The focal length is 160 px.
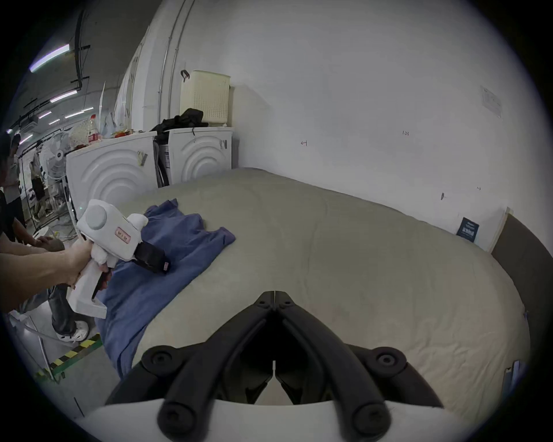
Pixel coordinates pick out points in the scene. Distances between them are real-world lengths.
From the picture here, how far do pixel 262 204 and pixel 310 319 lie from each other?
1.932 feet

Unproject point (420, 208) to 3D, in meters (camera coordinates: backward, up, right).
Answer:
(-0.743, 0.078, 0.877)

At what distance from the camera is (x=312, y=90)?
2.744 ft

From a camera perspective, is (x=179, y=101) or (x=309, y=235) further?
(x=179, y=101)

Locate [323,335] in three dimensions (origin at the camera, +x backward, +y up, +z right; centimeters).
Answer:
(-6.0, -5.1, 2.1)

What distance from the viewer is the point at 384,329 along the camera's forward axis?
0.214 m

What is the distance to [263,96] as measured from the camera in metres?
1.039

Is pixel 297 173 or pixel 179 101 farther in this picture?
pixel 179 101

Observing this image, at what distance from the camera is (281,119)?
104.5 centimetres

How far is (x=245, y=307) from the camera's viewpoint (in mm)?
258

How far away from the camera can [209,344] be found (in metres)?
0.052

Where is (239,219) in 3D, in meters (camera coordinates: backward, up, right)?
(-0.528, 0.007, -0.122)

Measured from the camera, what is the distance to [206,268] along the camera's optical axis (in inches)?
12.95

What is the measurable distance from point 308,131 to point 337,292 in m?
1.016

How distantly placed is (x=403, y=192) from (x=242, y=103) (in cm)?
140.8

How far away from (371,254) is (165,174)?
1.175 meters

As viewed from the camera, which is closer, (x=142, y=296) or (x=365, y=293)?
(x=142, y=296)

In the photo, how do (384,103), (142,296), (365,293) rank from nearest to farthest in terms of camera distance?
(142,296) < (365,293) < (384,103)

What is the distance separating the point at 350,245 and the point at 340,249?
0.048 meters

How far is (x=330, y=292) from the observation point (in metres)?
0.299

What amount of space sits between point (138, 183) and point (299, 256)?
0.954m

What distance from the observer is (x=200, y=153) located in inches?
39.70

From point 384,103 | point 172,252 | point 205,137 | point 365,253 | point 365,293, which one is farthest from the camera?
point 205,137
